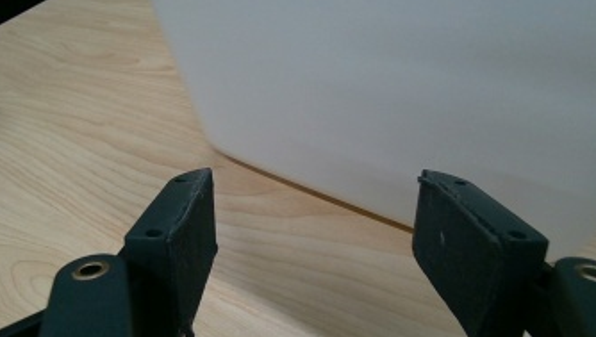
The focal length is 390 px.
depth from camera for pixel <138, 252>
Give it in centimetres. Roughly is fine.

7

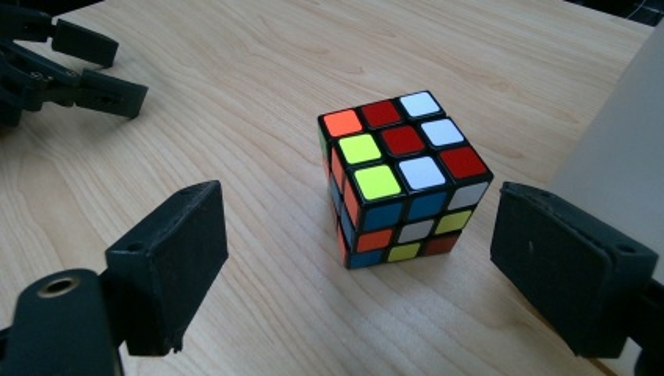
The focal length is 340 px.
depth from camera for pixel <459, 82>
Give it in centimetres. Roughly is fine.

26

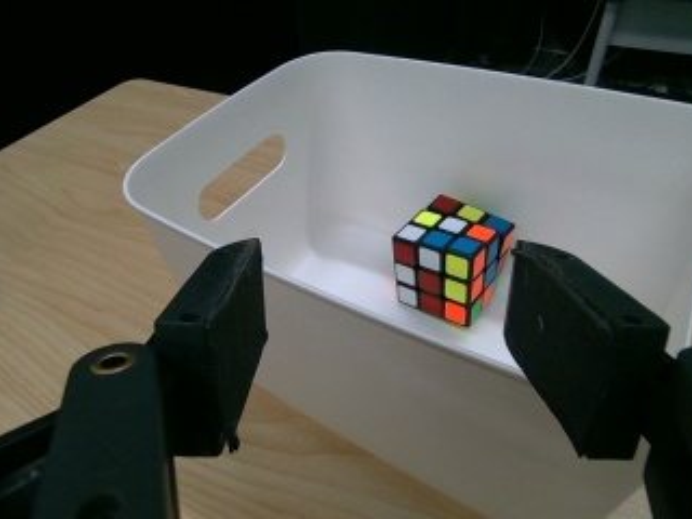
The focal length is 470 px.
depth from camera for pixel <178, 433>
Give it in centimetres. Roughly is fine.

8

